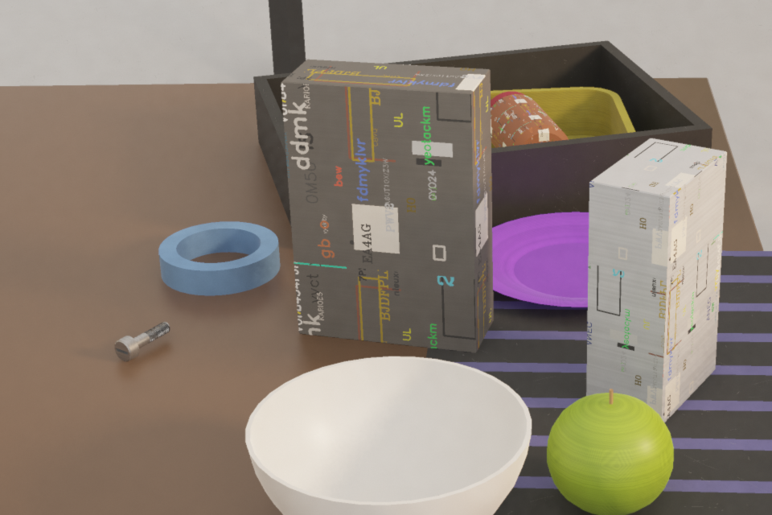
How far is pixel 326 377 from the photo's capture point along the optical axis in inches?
42.38

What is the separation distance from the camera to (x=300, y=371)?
4.031 ft

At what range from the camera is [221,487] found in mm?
1081

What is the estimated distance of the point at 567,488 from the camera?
1.009 metres

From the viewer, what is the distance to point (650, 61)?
13.585 ft

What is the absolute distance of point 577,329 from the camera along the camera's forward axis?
1273 mm

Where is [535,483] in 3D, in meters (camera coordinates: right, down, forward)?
(0.103, 0.155, 1.069)

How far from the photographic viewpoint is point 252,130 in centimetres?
174.1

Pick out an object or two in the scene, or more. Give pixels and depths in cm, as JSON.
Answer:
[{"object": "bolt", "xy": [133, 345], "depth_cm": 124.8}]

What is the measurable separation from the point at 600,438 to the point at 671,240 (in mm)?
162

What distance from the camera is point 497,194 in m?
1.456

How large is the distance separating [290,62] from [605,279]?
2.876 meters

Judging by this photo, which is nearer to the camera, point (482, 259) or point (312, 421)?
point (312, 421)

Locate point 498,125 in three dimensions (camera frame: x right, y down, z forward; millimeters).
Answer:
(114, -133, 1573)

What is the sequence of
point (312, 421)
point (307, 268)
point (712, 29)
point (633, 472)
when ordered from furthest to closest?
point (712, 29) > point (307, 268) > point (312, 421) > point (633, 472)

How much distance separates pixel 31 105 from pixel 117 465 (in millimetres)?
844

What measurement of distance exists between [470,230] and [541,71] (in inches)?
22.44

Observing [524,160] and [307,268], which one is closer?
[307,268]
